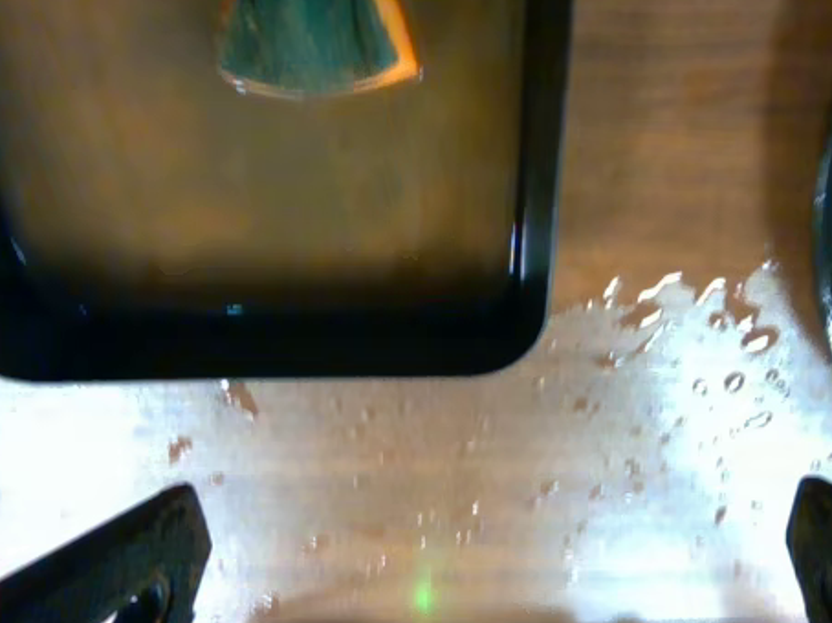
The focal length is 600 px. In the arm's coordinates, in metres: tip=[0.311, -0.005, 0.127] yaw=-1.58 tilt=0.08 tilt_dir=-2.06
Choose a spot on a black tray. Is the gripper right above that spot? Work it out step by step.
Black tray: pixel (30, 336)
Going straight down, the gripper lands at: (474, 220)
Offset right in the image ≈ -0.150 m
Offset up in the image ≈ -0.030 m
Image right, in the arm's axes = (cos(yaw), sin(yaw)) = (cos(-1.58), sin(-1.58)) = (-0.009, -1.000)
Image up, in the arm's axes = (-sin(yaw), cos(yaw)) = (1.000, -0.009)
Move = offset right · image right + offset up · image up = -0.150 · (-0.009, -1.000) + (-0.030) · (1.000, -0.009) = (-0.029, 0.150) m
New position = tip + move = (0.311, -0.005) + (-0.029, 0.150) = (0.282, 0.145) m
Length of the move = √((-0.029)² + 0.150²) = 0.153 m
Lined up (within 0.02 m)? 0.153 ≥ 0.02, so no
